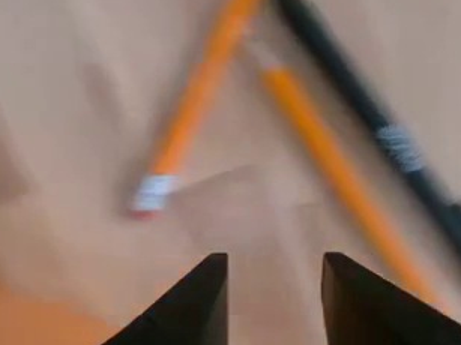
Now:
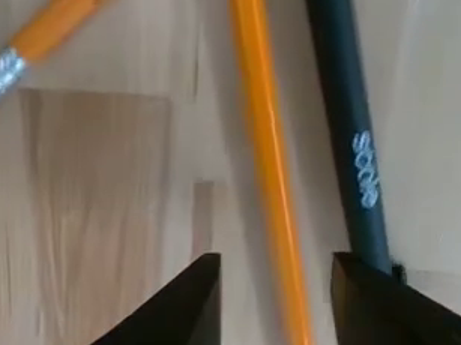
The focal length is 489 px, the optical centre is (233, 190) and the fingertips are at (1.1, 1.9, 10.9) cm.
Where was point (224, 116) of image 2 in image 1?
[296, 158]
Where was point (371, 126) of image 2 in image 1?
[396, 122]
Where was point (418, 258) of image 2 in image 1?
out of view
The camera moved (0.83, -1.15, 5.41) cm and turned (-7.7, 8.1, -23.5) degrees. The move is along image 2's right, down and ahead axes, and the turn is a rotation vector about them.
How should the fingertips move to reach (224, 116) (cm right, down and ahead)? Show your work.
In image 1: (296, 158)
Lens distortion: small
With the camera's turn undone = (296, 158) rotated by (7.7, -8.1, 23.5) degrees = (250, 108)
Disparity in x = 250 - 224 = 26 px
Pixels from centre = 250 - 233 = 17 px
Depth = (focal length * move right - pixels from centre * move ahead) / disparity = (489 * 0.83 - 17 * 5.41) / 26 = (405.87 - 91.97) / 26 = 313.9 / 26 = 12.1 cm
Right of the camera = (x - centre x) * depth / focal length = (224 - 233) * 12.1 / 489 = -0.2 cm
Down from the camera = (y - centre y) * depth / focal length = (116 - 190) * 12.1 / 489 = -1.8 cm
From the fingertips = (right, down, depth) - fingertips = (-0.2, -1.8, 12.1) - (1.1, 1.9, 10.9) = (-1.3, -3.7, 1.2) cm
Between the fingers? no
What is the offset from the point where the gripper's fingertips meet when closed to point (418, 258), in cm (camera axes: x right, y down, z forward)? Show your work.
In image 1: out of view, so can't triangulate
Depth by eye ~ 12.9 cm
Right of the camera = (x - centre x) * depth / focal length = (418 - 233) * 12.9 / 489 = 4.9 cm
Down from the camera = (y - centre y) * depth / focal length = (258 - 190) * 12.9 / 489 = 1.8 cm
From the fingertips = (right, down, depth) - fingertips = (4.9, 1.8, 12.9) - (1.1, 1.9, 10.9) = (3.8, -0.1, 2.0) cm
Between the fingers? no
